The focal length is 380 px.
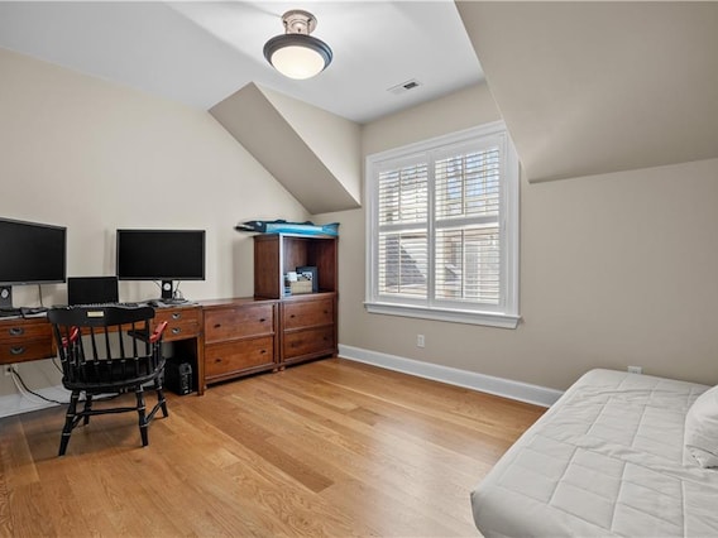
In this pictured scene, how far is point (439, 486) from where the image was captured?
188cm

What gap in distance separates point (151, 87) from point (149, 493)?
312cm

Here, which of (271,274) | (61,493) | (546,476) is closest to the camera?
(546,476)

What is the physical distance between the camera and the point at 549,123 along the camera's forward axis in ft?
8.20

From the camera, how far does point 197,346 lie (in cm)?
307

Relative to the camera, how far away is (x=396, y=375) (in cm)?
367

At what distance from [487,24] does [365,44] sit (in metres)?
0.93

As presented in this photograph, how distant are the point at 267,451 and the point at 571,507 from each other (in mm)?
1597

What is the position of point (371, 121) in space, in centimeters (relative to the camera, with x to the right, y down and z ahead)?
(12, -158, 410)

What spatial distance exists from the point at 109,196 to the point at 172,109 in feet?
3.34

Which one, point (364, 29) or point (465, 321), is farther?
point (465, 321)

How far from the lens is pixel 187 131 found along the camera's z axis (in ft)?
11.7

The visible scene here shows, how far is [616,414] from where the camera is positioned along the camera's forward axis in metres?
1.82

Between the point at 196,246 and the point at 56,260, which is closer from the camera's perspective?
the point at 56,260

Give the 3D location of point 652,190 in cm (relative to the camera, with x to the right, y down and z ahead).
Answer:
(188, -51, 252)

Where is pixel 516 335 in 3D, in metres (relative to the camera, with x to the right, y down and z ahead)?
(1.25, 0.53, 3.09)

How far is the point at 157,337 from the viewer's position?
2436 millimetres

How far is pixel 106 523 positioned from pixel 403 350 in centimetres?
271

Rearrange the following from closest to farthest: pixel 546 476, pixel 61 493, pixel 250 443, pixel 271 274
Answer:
pixel 546 476
pixel 61 493
pixel 250 443
pixel 271 274

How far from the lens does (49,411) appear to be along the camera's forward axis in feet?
8.87

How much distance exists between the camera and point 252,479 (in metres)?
1.91

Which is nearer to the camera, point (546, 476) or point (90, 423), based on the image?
point (546, 476)

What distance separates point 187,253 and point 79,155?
1.10 meters
